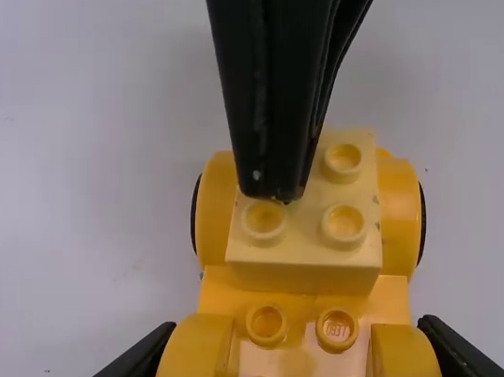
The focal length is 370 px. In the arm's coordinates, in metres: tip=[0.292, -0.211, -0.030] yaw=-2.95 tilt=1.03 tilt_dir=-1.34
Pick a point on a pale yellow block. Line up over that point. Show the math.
Pale yellow block: pixel (305, 245)
Where the gripper would land: (298, 339)
Error right in the image ≈ 0.003 m
Error up in the image ≈ 0.013 m
Image right, in the arm's axes = (cos(yaw), sin(yaw)) = (cos(-2.95), sin(-2.95)) = (-0.982, -0.190)
Image up, in the arm's axes = (-sin(yaw), cos(yaw)) = (0.190, -0.982)
Move = error right × image right + error up × image up = 0.003 × (-0.982, -0.190) + 0.013 × (0.190, -0.982) = (0.000, -0.013) m
Goal = tip + move = (0.292, -0.211) + (0.000, -0.013) = (0.292, -0.224) m
Length of the move = √(0.000² + (-0.013)²) = 0.013 m
Lined up to begin with (within 0.02 m)? 0.013 < 0.02, so yes
